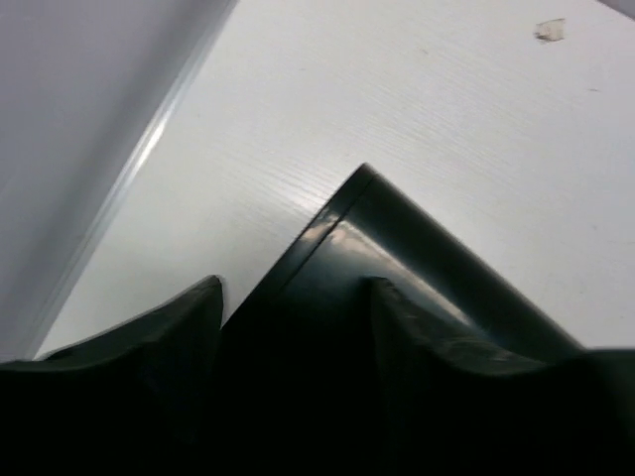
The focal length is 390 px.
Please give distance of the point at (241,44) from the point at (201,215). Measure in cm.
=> I'd say 15.8 cm.
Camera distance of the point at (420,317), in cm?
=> Depth: 10.0 cm.
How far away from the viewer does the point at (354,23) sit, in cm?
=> I'd estimate 35.3 cm.
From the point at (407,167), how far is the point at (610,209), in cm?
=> Just about 19.3 cm.
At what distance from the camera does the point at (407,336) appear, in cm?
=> 8.8 cm, roughly.
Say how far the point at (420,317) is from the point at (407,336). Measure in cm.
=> approx 1.4 cm
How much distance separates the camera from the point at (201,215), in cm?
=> 33.4 cm or so.
